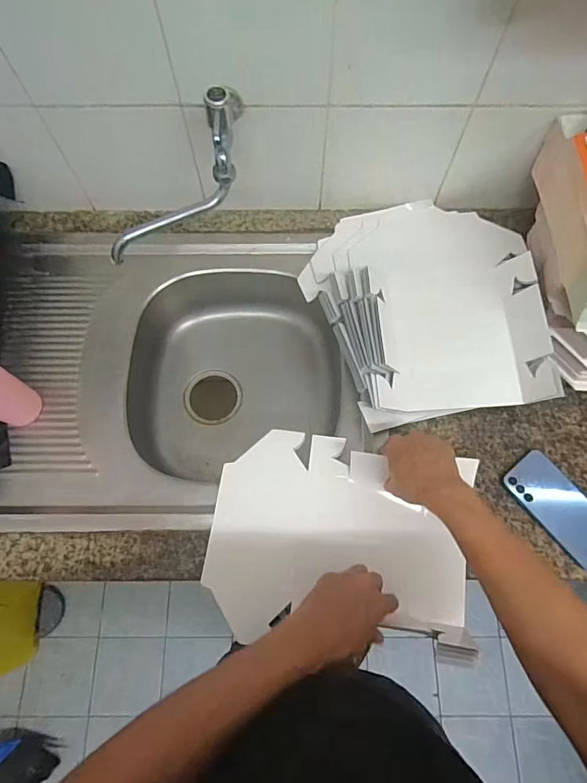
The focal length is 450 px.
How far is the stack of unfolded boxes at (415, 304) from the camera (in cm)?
69.7
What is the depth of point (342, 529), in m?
0.586
